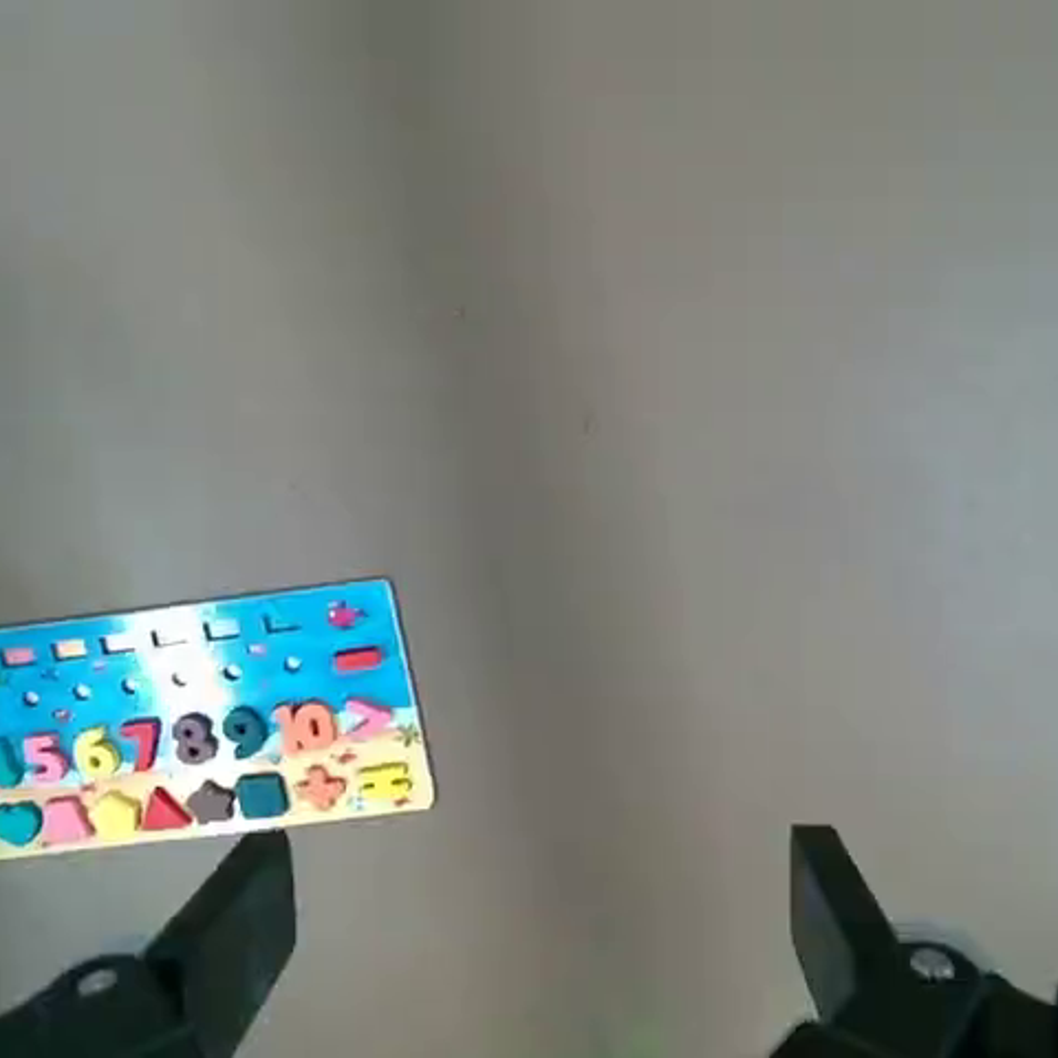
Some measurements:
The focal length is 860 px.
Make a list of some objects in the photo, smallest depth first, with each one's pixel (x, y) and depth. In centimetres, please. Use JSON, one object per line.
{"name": "colorful shape piece", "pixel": [366, 657], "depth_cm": 60.6}
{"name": "colorful shape piece", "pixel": [67, 649], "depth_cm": 60.8}
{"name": "colorful shape piece", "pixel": [375, 719], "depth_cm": 61.7}
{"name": "colorful shape piece", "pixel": [386, 781], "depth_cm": 62.9}
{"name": "colorful shape piece", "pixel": [322, 790], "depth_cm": 63.2}
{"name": "colorful shape piece", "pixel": [210, 803], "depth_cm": 63.6}
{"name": "colorful shape piece", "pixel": [164, 812], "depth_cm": 63.8}
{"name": "colorful shape piece", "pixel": [113, 816], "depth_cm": 64.0}
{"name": "colorful shape piece", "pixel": [65, 821], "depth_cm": 64.1}

